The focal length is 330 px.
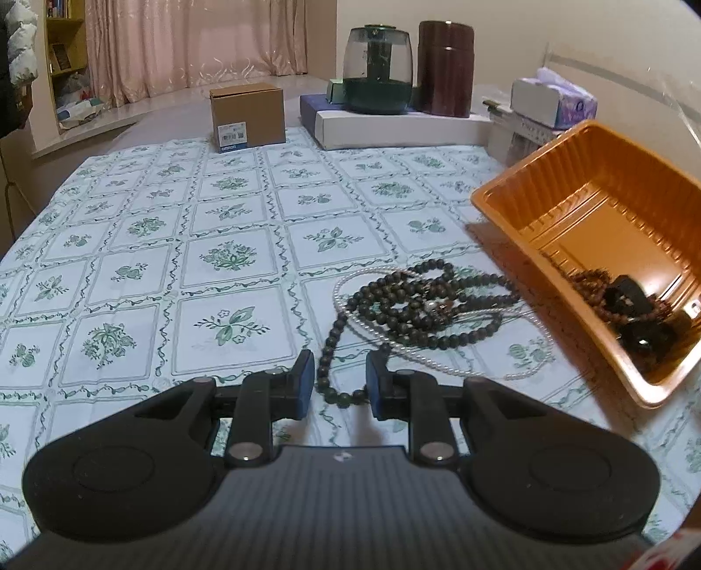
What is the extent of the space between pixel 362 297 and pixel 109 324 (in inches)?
7.94

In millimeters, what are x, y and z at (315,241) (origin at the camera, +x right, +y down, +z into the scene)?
(-24, -33, 297)

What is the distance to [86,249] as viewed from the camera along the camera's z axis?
282 mm

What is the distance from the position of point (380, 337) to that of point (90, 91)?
2216 millimetres

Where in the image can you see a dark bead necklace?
(412,307)

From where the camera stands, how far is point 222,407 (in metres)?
0.089

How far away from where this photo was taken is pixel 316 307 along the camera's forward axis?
23.5cm

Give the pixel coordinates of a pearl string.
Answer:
[438, 366]

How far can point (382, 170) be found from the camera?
437 millimetres

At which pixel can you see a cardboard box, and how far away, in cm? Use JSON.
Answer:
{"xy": [247, 117], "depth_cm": 48.7}

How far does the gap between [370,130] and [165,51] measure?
5.828 ft

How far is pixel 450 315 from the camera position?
0.227 m

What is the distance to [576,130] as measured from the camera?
279 mm

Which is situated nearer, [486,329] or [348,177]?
[486,329]

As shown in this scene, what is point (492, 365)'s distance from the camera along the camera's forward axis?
0.196 meters

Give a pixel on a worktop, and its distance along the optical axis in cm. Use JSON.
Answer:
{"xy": [131, 246], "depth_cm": 28.8}

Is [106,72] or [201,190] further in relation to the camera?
[106,72]

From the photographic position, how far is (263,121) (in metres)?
0.502

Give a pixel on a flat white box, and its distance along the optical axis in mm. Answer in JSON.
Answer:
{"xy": [394, 127], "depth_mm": 511}

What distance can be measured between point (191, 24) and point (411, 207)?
197.7cm

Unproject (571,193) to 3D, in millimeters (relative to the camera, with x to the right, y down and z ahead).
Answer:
(269, -99, 307)

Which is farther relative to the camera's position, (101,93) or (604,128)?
(101,93)
